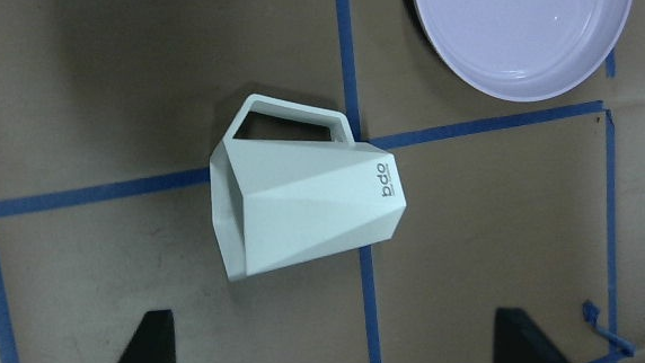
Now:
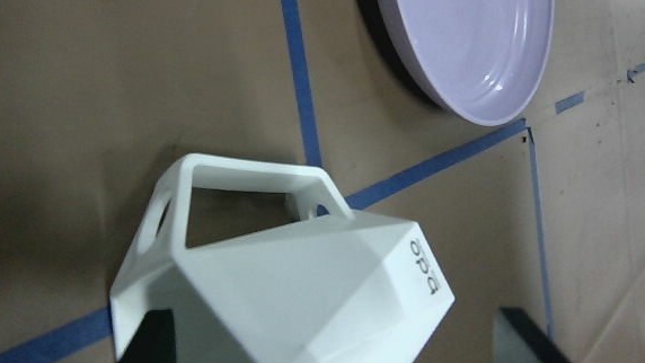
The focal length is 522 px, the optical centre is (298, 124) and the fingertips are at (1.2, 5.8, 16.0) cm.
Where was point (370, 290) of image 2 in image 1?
[328, 178]
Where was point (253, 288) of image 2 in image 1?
[254, 160]
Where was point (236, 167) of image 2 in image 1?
[282, 105]
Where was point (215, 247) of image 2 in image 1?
[248, 141]
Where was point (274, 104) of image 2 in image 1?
[324, 71]
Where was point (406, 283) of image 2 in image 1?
[362, 184]
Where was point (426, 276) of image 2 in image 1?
[383, 185]
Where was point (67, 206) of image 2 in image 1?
[193, 114]
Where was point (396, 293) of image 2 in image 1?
[350, 186]
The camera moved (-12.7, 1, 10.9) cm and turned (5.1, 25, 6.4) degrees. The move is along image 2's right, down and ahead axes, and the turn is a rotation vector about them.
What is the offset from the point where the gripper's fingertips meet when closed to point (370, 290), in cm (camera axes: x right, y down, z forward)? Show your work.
In image 1: (328, 178)
Lens distortion: small
Without the rotation = (328, 178) rotated by (-5.1, -25, -6.4) degrees = (99, 241)
Disparity in x = 99 − 370 = -271 px
Pixels from centre = 99 − 298 = -199 px
Depth = (focal length × move right − pixels from centre × move ahead) / disparity = (522 × (-12.7) − (-199) × 10.9) / (-271) = (-6629.4 − (-2169.1)) / (-271) = -4460.3 / (-271) = 16.5 cm
Right of the camera = (x − centre x) × depth / focal length = (370 − 298) × 16.5 / 522 = 2.3 cm
Down from the camera = (y − centre y) × depth / focal length = (290 − 124) × 16.5 / 522 = 5.2 cm
Offset = (right, down, depth) − fingertips = (2.3, 5.2, 16.5) − (1.2, 5.8, 16.0) = (1.1, -0.6, 0.5) cm
Is that point where the fingertips would close? maybe
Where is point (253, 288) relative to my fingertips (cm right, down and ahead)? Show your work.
In image 1: (254, 160)
Lens distortion: small
Without the rotation = (254, 160) rotated by (-5.1, -25, -6.4) degrees = (5, 236)
Disparity in x = 5 − 253 = -248 px
Pixels from centre = 5 − 298 = -293 px
Depth = (focal length × move right − pixels from centre × move ahead) / disparity = (522 × (-12.7) − (-293) × 10.9) / (-248) = (-6629.4 − (-3193.7)) / (-248) = -3435.7 / (-248) = 13.9 cm
Right of the camera = (x − centre x) × depth / focal length = (253 − 298) × 13.9 / 522 = -1.2 cm
Down from the camera = (y − centre y) × depth / focal length = (288 − 124) × 13.9 / 522 = 4.4 cm
Offset = (right, down, depth) − fingertips = (-1.2, 4.4, 13.9) − (1.2, 5.8, 16.0) = (-2.4, -1.4, -2.1) cm
Is that point where the fingertips would close? maybe
